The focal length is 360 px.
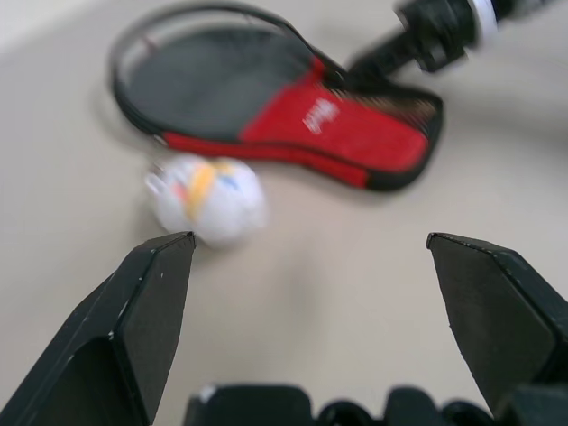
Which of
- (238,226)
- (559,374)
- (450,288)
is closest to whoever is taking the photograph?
(559,374)

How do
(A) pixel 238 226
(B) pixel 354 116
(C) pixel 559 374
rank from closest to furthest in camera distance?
(C) pixel 559 374 < (A) pixel 238 226 < (B) pixel 354 116

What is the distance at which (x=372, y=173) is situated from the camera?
228mm

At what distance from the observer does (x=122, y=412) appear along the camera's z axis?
6.4 centimetres

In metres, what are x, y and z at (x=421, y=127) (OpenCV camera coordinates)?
(0.096, -0.060, 0.248)

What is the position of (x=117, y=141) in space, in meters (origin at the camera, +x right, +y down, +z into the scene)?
(-0.134, -0.058, 0.284)

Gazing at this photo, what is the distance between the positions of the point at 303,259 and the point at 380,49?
18.1 centimetres

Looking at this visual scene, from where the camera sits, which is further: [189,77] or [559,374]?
[189,77]

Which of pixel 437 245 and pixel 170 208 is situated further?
pixel 170 208

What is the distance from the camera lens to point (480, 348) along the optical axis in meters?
0.08

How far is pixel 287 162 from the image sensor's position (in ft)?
0.86

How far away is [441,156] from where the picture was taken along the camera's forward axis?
0.886 feet

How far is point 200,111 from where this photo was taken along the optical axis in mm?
277

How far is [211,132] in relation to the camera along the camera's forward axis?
258 mm

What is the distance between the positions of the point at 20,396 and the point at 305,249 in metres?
0.17

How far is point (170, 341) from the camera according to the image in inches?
3.16

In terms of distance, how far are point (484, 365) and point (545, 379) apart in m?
0.02

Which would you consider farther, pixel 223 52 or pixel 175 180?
pixel 223 52

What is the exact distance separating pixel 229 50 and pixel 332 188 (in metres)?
0.19

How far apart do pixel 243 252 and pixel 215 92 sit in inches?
5.93

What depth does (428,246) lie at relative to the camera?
0.360ft

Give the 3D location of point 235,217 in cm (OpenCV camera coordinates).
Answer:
(-2.5, 0.3, 18.6)
